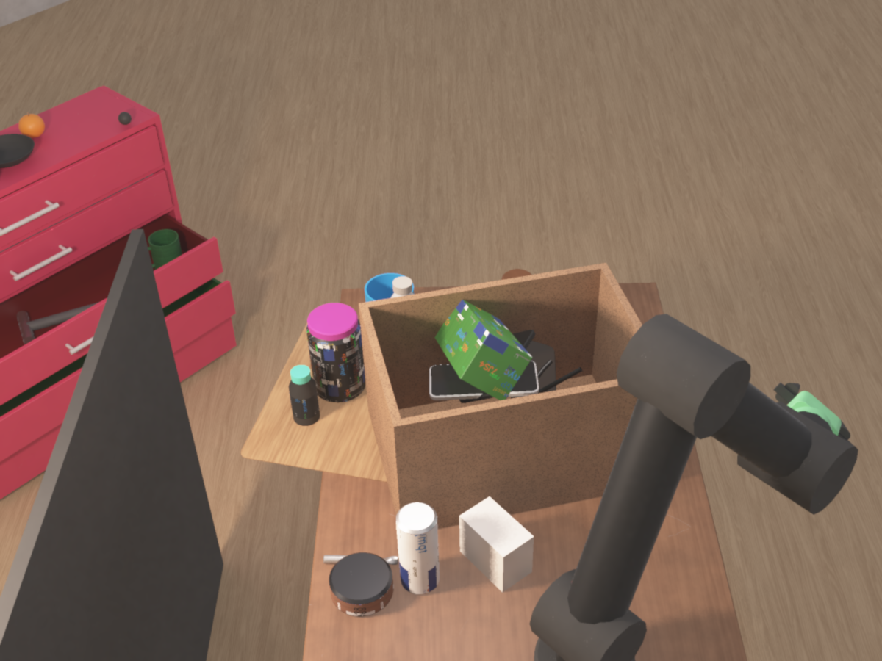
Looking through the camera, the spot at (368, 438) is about 1.7 metres away.
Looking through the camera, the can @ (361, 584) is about 1.5 metres away.
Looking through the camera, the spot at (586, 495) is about 1.6 metres away.
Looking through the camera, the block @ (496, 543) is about 1.5 metres away.
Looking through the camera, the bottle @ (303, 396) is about 1.7 metres away.
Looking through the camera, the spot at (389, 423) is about 1.5 metres away.
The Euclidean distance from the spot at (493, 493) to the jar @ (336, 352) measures 0.3 metres.
